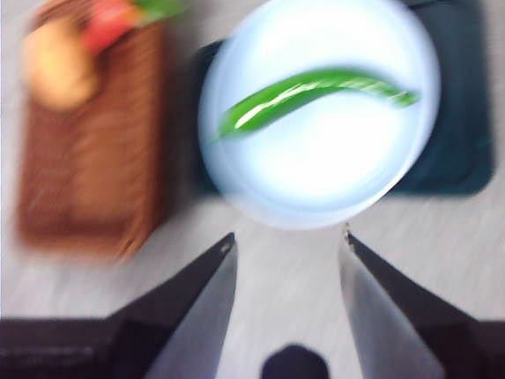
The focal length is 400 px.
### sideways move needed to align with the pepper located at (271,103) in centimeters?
1.6 left

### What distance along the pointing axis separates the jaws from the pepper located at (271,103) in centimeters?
22.3

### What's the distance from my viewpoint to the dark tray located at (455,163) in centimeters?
29.1

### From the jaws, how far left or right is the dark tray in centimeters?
12.1 right

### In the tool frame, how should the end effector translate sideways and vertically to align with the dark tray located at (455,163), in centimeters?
12.1 right and 3.1 down

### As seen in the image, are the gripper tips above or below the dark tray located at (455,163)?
below

